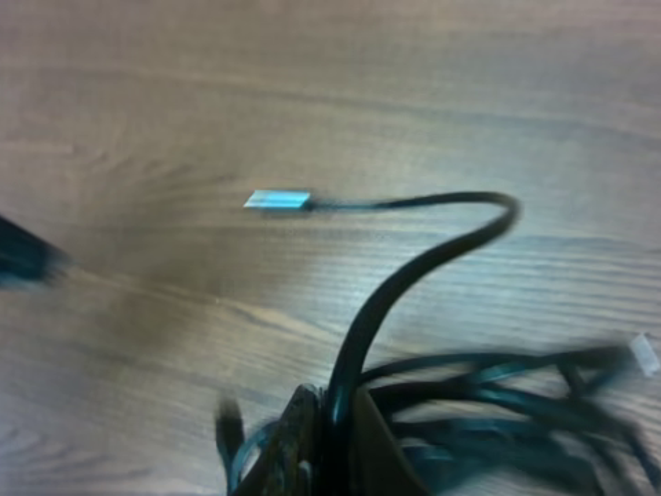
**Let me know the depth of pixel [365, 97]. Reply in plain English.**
It's about 42.7 centimeters away.

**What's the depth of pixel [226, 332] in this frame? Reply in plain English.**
41.4 centimeters from the camera.

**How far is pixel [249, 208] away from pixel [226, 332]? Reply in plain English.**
I'd say 11.8 centimeters.

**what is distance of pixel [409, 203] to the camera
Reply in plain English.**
It's 40.2 centimeters away.

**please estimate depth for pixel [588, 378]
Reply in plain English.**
Approximately 35.3 centimeters.

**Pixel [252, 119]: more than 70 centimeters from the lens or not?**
No.

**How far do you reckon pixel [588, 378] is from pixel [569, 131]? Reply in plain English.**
About 21.1 centimeters apart.

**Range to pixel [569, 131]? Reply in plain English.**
Estimated at 38.6 centimeters.

